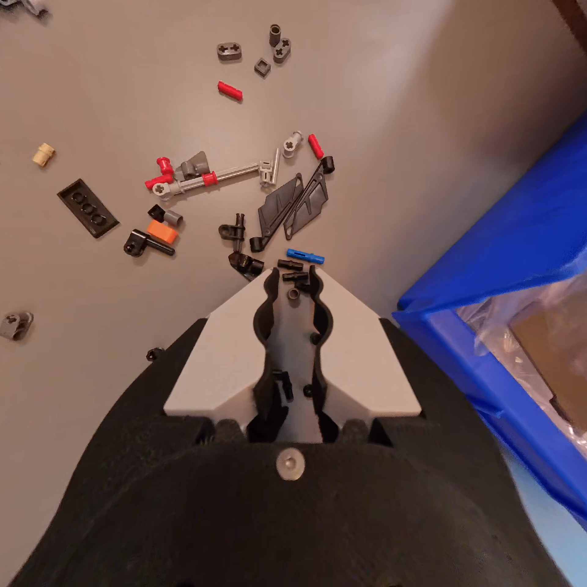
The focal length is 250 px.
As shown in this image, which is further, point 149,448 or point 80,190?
point 80,190

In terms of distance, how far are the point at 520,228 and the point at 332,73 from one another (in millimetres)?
154

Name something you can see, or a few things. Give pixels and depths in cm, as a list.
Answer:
- blue bin (508, 254): 9.4 cm
- blue pin (304, 256): 15.4 cm

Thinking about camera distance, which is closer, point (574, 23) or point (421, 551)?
point (421, 551)

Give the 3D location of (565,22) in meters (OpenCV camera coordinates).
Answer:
(0.212, -0.211, 0.192)

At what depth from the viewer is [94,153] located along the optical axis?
147 millimetres

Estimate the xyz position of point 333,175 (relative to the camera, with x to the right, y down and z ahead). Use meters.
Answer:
(0.026, -0.078, 0.164)

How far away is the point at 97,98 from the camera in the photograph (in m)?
0.149

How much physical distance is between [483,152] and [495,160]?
1.1cm

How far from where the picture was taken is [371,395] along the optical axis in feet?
0.219

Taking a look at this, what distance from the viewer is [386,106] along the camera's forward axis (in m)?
0.171

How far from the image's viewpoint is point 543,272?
0.068 m

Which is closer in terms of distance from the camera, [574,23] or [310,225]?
[310,225]

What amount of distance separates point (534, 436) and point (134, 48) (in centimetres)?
30.6

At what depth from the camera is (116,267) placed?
14.6 centimetres

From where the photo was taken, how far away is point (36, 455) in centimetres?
13.5

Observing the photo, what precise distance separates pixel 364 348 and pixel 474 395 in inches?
3.53

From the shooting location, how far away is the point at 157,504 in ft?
0.143
